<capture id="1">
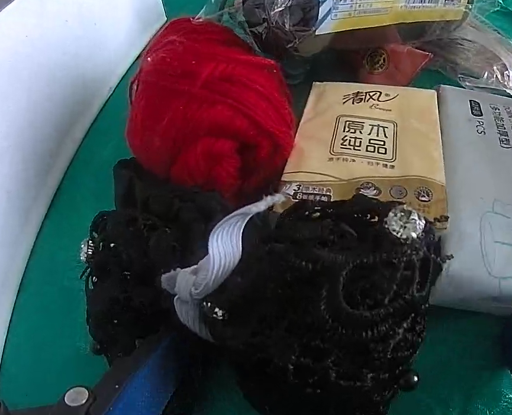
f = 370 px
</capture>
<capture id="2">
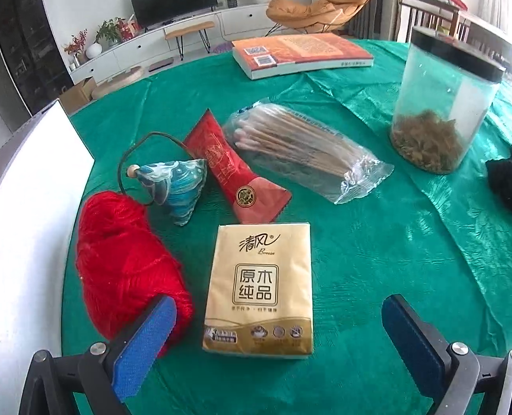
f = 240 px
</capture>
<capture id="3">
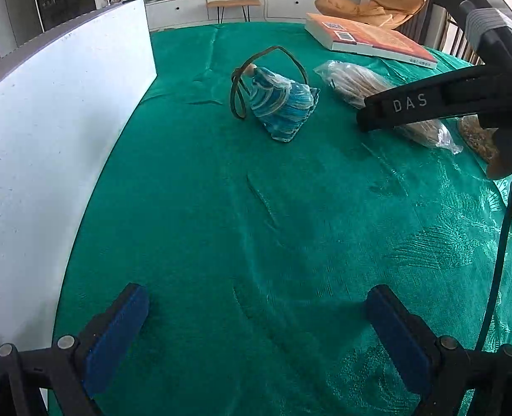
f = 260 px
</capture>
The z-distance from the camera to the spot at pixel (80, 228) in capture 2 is 12.3cm.
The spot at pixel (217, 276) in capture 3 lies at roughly 11.6cm from the camera.
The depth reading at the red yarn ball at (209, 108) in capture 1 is 11.0cm.
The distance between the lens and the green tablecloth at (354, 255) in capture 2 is 14.4cm.
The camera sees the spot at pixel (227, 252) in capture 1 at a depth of 8.6cm.
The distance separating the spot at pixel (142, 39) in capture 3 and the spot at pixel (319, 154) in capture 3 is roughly 20.7cm.
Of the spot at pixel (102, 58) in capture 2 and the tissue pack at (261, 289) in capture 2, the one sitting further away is the spot at pixel (102, 58) in capture 2.
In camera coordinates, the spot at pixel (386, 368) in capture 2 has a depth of 9.9cm.
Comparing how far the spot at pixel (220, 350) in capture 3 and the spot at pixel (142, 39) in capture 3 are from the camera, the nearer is the spot at pixel (220, 350) in capture 3.
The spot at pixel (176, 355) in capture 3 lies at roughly 9.2cm from the camera.
